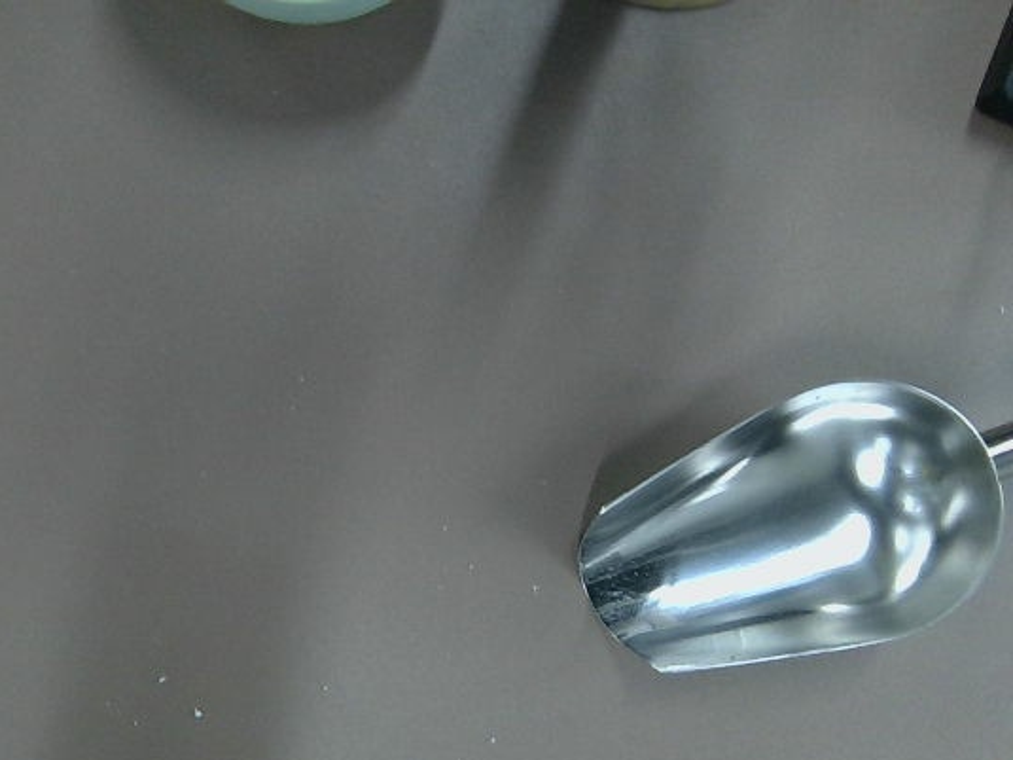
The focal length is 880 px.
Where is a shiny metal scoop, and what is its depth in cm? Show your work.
Position in the image: (834, 522)
Edge pixels: (781, 404), (819, 651)
Size in the image = sqrt((819 - 781)**2 + (651 - 404)**2) = 250 px
True size ~ 9.6 cm
Depth = focal length * true size / size in the image = 880 * 9.6 / 250 = 33.8 cm
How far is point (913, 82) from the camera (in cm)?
35.1
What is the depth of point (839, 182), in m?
0.350
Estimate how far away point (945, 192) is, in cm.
35.1
